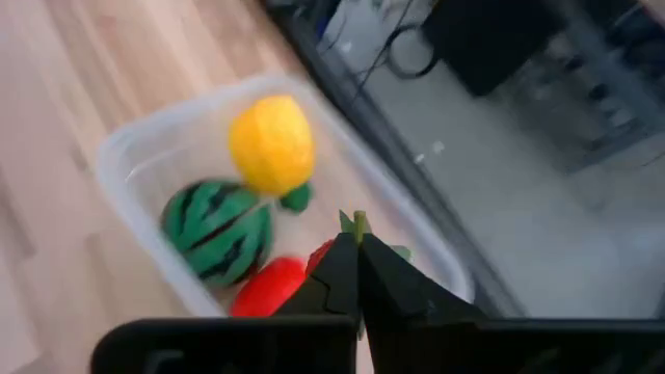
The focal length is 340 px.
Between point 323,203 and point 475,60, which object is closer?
point 323,203

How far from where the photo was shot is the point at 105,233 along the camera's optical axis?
203mm

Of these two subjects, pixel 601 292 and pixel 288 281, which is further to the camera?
pixel 601 292

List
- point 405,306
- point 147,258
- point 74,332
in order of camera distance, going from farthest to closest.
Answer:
1. point 147,258
2. point 74,332
3. point 405,306

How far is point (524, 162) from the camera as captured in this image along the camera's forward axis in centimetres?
208.8

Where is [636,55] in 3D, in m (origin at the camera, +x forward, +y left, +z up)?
(2.310, -2.130, 0.938)

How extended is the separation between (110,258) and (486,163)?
200.6 centimetres

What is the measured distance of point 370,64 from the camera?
188.5 centimetres

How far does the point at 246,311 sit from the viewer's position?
0.180 meters

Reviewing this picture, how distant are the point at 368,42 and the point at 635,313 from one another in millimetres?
2157

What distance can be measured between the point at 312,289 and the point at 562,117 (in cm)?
318.6

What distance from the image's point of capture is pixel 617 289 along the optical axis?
1892 mm

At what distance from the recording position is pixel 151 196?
22.4cm

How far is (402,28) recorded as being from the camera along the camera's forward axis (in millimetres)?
2127

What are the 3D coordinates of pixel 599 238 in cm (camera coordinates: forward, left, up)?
(205.9, -167.0, -29.9)

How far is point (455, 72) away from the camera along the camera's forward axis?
2197 millimetres

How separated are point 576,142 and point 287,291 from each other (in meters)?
3.035
